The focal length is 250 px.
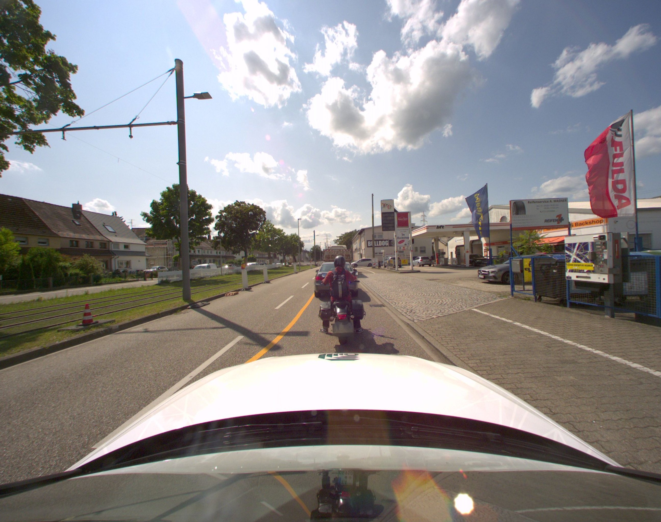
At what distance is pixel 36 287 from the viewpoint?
19235 millimetres

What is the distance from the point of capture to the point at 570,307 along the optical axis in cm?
668

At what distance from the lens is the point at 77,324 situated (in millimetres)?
6826

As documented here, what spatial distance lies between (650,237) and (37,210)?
2513 inches

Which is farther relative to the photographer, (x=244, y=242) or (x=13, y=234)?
(x=244, y=242)

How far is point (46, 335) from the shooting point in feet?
18.7

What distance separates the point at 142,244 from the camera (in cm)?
4249

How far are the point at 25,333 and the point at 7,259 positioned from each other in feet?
83.0

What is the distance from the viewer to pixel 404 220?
25504 millimetres

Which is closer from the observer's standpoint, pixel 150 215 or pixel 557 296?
pixel 557 296

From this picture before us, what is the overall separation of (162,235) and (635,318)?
3082 centimetres

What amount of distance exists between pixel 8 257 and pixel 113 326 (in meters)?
26.4

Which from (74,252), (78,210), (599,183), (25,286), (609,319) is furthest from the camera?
(78,210)

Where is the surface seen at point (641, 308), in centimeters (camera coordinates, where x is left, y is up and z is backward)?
(-593, -94, -479)

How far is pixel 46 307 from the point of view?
416 inches

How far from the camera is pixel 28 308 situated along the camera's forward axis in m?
10.5

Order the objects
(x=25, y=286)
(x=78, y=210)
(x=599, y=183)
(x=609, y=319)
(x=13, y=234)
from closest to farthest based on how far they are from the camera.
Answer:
(x=609, y=319) < (x=599, y=183) < (x=25, y=286) < (x=13, y=234) < (x=78, y=210)

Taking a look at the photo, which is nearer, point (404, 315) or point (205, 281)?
point (404, 315)

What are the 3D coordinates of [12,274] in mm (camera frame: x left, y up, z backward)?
(28516, -1329, -21846)

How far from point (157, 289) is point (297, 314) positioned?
1486 centimetres

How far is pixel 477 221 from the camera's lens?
52.9ft

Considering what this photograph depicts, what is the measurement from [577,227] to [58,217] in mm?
59585

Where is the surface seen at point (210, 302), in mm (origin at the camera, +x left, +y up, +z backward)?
(5325, -1803, -10586)
